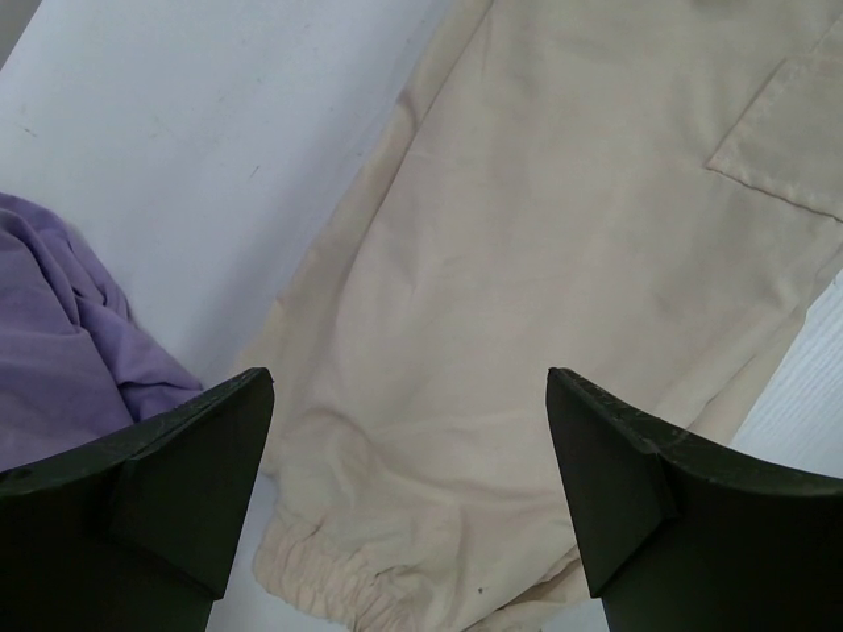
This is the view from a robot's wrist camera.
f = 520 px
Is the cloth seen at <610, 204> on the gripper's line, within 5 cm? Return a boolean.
false
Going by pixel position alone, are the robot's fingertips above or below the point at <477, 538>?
above
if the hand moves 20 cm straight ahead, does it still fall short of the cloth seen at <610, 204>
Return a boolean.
false
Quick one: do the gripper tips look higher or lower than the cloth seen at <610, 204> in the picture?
lower
